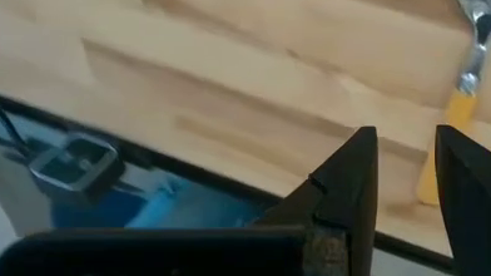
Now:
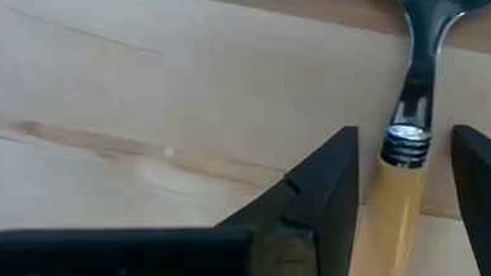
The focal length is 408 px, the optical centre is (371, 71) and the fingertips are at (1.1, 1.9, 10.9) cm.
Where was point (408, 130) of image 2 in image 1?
[469, 75]
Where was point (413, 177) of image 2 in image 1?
[470, 99]
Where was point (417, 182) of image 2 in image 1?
[471, 102]
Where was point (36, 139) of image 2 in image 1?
[295, 60]
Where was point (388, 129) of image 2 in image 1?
[459, 74]
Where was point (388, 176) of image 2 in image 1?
[456, 95]
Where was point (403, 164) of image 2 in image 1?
[464, 92]
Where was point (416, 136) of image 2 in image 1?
[472, 79]
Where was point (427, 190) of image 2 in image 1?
[475, 108]
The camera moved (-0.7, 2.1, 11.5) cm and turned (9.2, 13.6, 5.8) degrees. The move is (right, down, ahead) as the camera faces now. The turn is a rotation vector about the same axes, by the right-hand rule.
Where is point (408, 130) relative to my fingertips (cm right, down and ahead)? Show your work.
In image 1: (469, 75)
Lens distortion: small, but there's too little parallax to triangulate reliably
Depth by eye ≈ 9.7 cm
Right of the camera = (x − centre x) × depth ÷ focal length = (408 − 371) × 9.7 ÷ 408 = 0.9 cm
Down from the camera = (y − centre y) × depth ÷ focal length = (130 − 71) × 9.7 ÷ 408 = 1.4 cm
Offset = (right, down, depth) − fingertips = (0.9, 1.4, 9.7) − (1.1, 1.9, 10.9) = (-0.2, -0.5, -1.2) cm
Between the fingers? yes
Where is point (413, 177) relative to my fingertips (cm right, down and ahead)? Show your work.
In image 1: (470, 99)
Lens distortion: small
With the camera's turn undone = (470, 99) rotated by (-9.2, -13.6, -5.8) degrees = (378, 159)
Shift in x = 378 − 413 = -35 px
Pixels from centre = 378 − 371 = 7 px
Depth = (focal length × move right − pixels from centre × move ahead) ÷ shift = (408 × (-0.7) − 7 × 11.5) ÷ (-35) = (-285.6 − 80.5) ÷ (-35) = -366.1 ÷ (-35) = 10.5 cm
Right of the camera = (x − centre x) × depth ÷ focal length = (413 − 371) × 10.5 ÷ 408 = 1.1 cm
Down from the camera = (y − centre y) × depth ÷ focal length = (177 − 71) × 10.5 ÷ 408 = 2.7 cm
Offset = (right, down, depth) − fingertips = (1.1, 2.7, 10.5) − (1.1, 1.9, 10.9) = (0.0, 0.8, -0.4) cm
Between the fingers? yes
